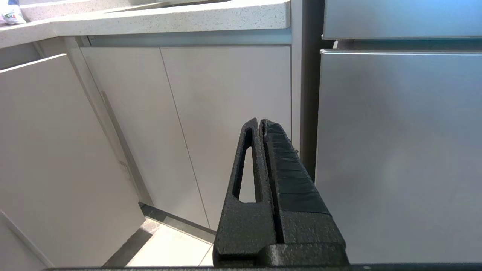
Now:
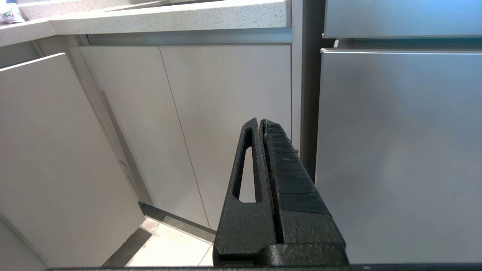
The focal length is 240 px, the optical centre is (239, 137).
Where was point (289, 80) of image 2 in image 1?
[288, 81]
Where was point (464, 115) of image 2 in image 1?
[462, 115]
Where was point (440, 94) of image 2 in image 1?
[438, 94]
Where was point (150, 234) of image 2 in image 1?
[150, 234]
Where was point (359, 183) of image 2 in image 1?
[358, 183]
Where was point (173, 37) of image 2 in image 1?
[173, 38]
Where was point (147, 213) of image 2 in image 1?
[148, 214]
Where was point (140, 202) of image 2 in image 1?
[140, 203]
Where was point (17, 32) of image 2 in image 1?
[19, 33]
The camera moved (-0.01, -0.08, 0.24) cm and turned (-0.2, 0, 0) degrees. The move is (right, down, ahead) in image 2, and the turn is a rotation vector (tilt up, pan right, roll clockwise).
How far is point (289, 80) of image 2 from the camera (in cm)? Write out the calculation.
Match in image 1: (288, 81)
Lens distortion: small
Corrected for the turn = (288, 81) rotated by (0.2, 0, 0) degrees = (288, 80)
Disparity in x = 288 - 289 = -1 px, too small to triangulate
Estimated depth ≈ 46.3 cm
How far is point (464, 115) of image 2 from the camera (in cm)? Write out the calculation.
Match in image 1: (462, 115)
Lens distortion: too large to triangulate
Estimated depth ≈ 27.6 cm
